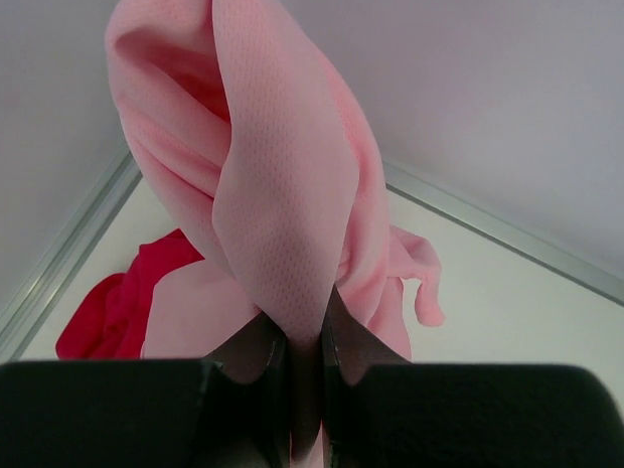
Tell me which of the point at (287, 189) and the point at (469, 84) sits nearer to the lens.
point at (287, 189)
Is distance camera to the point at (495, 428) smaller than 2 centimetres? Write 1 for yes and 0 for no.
0
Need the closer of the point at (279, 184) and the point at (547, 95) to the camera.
point at (279, 184)
